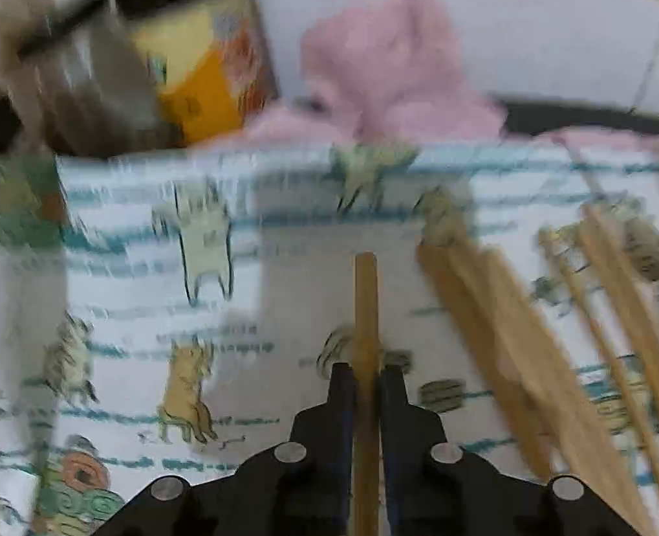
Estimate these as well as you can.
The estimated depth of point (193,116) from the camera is 19.2 cm.
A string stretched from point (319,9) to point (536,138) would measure 14.3 cm.
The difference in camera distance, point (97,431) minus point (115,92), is -3.5 cm.
